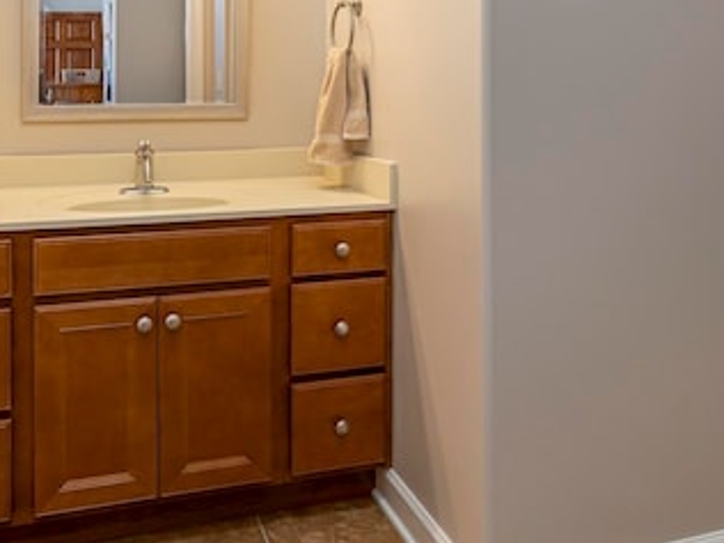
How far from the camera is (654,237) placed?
1.93 m

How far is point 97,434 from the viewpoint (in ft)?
7.63

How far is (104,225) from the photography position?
226 cm

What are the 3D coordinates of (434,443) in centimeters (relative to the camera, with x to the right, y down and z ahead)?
(17, 40, 220)

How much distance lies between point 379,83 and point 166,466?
3.67 ft

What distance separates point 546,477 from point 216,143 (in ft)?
5.08

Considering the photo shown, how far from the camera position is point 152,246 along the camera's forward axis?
2295 millimetres

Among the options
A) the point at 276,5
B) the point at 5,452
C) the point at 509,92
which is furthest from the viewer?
the point at 276,5

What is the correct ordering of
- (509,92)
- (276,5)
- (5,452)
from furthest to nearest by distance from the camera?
(276,5)
(5,452)
(509,92)

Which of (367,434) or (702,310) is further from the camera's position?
(367,434)

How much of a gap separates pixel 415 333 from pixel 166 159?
1043mm

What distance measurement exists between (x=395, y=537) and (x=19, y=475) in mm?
903

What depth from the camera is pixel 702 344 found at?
2.00 meters

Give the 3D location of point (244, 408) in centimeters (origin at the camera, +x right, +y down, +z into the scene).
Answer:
(-29, 34, 243)

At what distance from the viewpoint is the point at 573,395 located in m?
1.92

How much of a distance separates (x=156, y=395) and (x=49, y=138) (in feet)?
3.02

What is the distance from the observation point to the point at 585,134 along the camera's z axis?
185cm

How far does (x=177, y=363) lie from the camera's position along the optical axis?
2.36 meters

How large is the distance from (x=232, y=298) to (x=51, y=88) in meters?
0.93

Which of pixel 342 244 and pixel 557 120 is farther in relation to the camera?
pixel 342 244

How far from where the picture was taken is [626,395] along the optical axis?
1.96 m

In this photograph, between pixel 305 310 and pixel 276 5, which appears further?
pixel 276 5

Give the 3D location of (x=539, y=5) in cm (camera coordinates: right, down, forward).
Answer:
(35, -53, 178)
